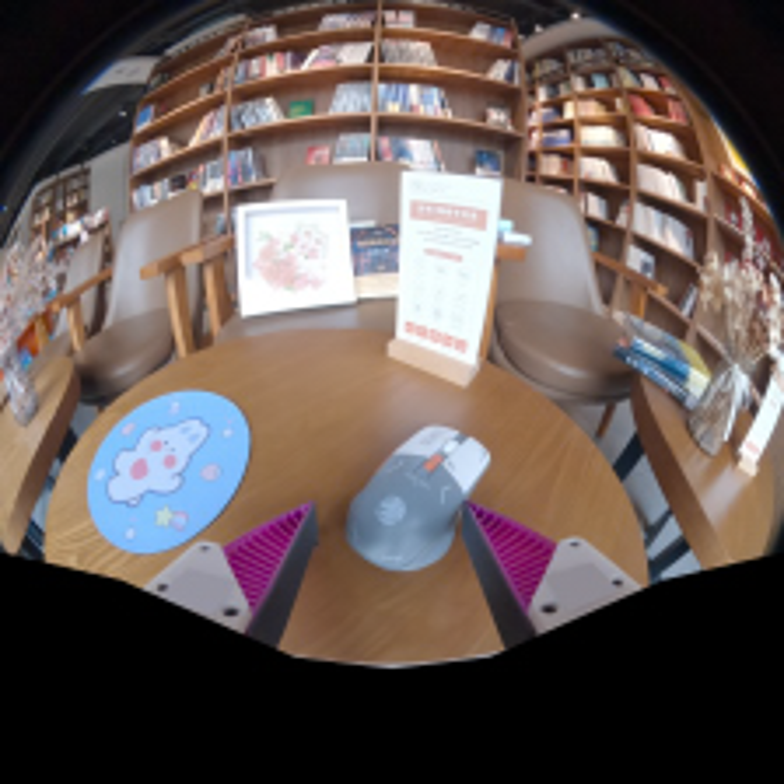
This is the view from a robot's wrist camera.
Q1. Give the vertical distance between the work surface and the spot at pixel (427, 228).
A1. 0.155 m

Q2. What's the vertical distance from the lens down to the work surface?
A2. 0.196 m

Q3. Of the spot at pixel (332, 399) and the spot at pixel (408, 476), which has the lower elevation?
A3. The spot at pixel (332, 399)

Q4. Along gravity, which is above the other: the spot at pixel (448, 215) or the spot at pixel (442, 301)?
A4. The spot at pixel (448, 215)

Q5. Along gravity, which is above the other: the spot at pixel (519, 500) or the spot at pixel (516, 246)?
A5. The spot at pixel (516, 246)

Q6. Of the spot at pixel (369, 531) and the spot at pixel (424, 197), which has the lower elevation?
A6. The spot at pixel (369, 531)

